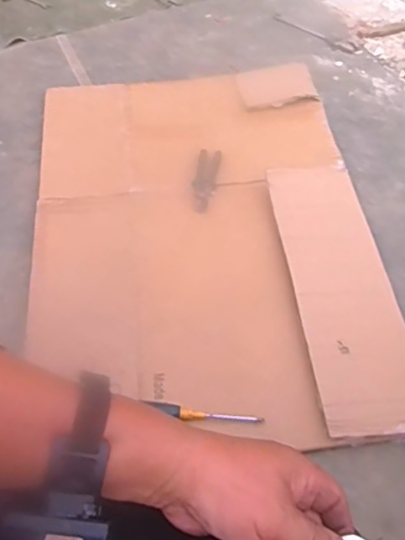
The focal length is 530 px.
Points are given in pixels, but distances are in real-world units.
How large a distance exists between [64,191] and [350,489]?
790mm

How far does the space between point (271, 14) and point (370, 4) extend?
337 mm

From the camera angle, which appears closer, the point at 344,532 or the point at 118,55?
the point at 344,532

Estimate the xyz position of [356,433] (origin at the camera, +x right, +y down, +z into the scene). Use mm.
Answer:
(245, 259, 874)

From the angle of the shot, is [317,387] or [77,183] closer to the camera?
[317,387]

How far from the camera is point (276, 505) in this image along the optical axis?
0.344 m

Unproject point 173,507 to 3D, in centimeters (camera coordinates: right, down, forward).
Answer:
(-1.9, 15.7, 36.6)

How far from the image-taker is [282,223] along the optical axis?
1069 mm

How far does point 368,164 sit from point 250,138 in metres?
0.288

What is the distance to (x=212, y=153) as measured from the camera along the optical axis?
3.996 feet

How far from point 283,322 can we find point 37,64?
3.306 feet

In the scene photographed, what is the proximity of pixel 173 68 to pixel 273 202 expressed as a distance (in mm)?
590

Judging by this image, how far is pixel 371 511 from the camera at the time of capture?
86.6 cm

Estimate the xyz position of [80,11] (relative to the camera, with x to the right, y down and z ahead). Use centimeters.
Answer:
(-37.1, -78.9, 154.0)

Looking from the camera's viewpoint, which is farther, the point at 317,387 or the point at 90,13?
the point at 90,13

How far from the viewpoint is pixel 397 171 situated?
4.038 ft

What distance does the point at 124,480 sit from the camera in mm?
355

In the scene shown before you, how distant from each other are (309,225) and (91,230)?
0.447m

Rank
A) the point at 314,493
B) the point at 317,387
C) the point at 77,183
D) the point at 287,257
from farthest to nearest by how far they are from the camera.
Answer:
the point at 77,183, the point at 287,257, the point at 317,387, the point at 314,493

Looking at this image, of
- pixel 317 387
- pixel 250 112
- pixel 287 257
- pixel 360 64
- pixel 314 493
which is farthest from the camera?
pixel 360 64

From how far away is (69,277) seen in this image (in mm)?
1033

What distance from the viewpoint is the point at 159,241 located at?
1.079m

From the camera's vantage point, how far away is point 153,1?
5.239 feet
